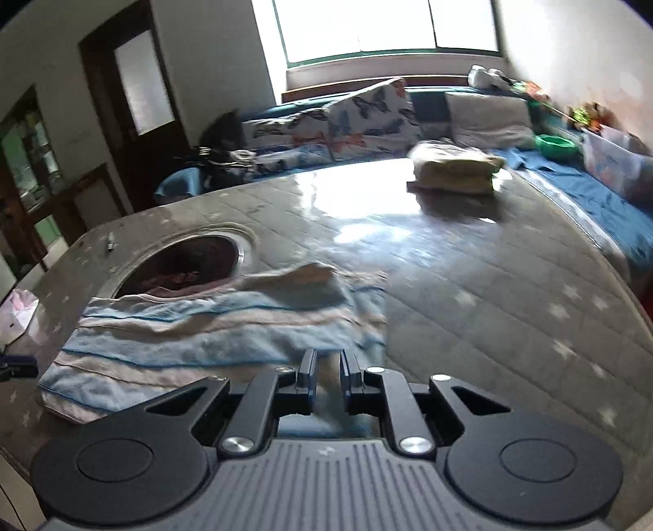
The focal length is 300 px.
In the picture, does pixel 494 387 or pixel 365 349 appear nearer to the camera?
pixel 494 387

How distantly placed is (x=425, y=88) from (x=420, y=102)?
18.4cm

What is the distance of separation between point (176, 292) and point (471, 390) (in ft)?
1.251

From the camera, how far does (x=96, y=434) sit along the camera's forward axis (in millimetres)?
47

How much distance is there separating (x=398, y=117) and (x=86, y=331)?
1.908 m

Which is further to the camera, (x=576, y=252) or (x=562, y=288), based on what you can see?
(x=576, y=252)

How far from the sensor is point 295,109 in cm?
181.0

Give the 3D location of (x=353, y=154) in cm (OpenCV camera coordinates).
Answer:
(17.6, -77.4, 170.8)

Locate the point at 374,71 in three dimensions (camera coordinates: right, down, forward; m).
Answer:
(0.431, -1.823, 2.128)

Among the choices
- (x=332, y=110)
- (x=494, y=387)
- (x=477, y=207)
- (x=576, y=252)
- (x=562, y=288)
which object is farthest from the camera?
(x=332, y=110)

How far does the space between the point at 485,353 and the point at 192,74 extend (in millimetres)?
2458

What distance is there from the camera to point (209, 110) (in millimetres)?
1895

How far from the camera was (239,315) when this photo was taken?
0.283 m

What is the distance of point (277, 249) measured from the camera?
40.7cm

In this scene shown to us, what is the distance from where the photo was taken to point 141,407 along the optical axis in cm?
6.5

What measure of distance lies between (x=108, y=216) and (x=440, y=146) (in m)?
3.119

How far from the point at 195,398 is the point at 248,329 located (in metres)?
0.182

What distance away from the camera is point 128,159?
2.280m

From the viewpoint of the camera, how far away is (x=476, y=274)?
296 mm

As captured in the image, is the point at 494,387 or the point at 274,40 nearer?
the point at 494,387

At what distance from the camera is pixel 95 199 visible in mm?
2330

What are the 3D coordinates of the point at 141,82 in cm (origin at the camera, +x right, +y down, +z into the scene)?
(-168.7, -186.0, 196.9)

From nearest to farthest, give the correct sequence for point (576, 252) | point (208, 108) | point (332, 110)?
point (576, 252), point (332, 110), point (208, 108)
